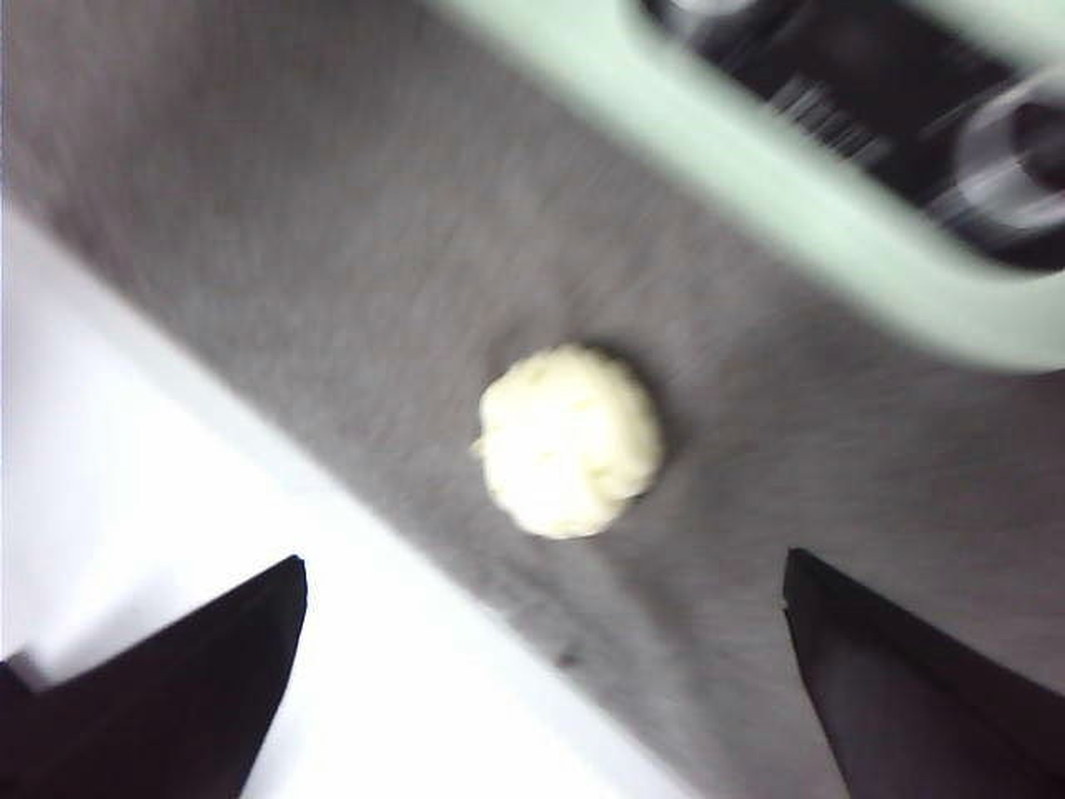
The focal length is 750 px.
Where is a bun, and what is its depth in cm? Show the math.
Pixel: (566, 440)
Edges: (496, 502), (636, 379)
Size in the image = √((636 − 496)² + (502 − 379)²) = 186 px
True size ≈ 5.5 cm
Depth = focal length × true size ÷ size in the image = 750 × 5.5 ÷ 186 = 22.2 cm
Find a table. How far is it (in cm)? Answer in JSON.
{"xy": [335, 250], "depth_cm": 25.6}
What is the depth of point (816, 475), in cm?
23.1
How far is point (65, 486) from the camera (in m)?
0.268
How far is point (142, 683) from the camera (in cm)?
8.3
